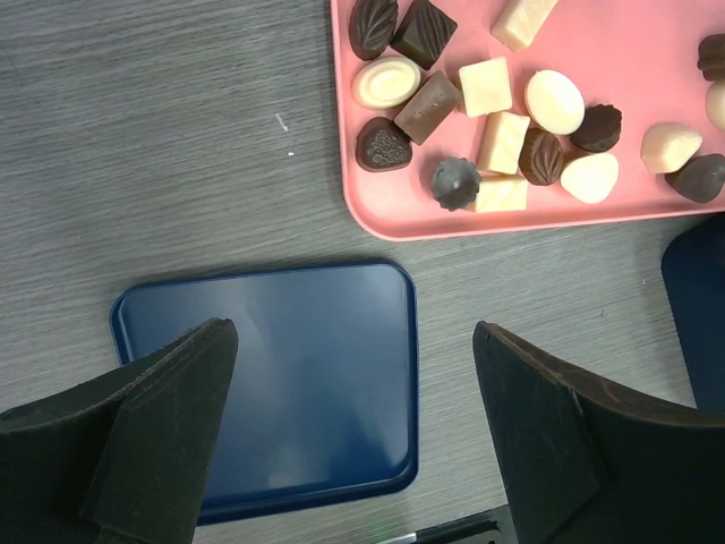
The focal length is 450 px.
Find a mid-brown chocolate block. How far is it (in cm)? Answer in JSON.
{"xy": [438, 96], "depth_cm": 23.8}
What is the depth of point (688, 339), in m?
0.331
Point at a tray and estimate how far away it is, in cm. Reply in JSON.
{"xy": [628, 51], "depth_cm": 26.4}
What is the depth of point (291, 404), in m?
0.308
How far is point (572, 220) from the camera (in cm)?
28.2
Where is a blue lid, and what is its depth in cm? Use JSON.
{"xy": [318, 431], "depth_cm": 31.9}
